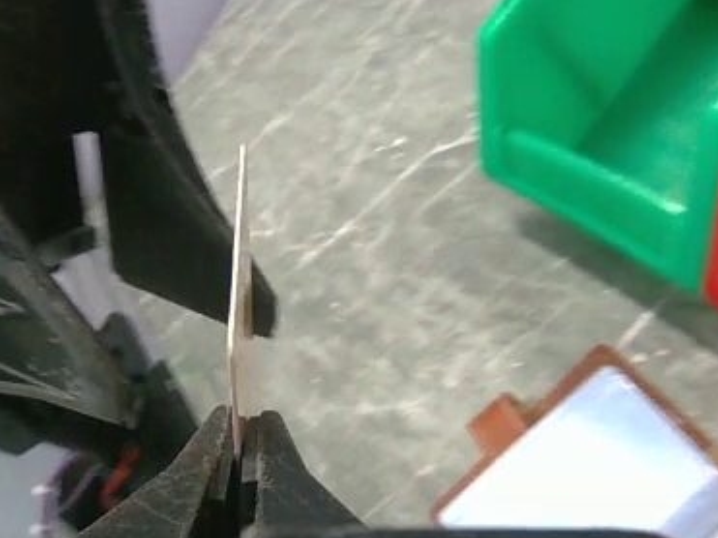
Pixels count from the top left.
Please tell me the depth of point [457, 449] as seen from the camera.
That's 34.0 centimeters.
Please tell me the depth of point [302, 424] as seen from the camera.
That's 40.9 centimeters.
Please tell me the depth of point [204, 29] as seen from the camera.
That's 69.6 centimeters.
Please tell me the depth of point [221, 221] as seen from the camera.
That's 23.2 centimeters.
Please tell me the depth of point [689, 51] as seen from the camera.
That's 34.8 centimeters.
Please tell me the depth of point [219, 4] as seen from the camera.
That's 69.3 centimeters.
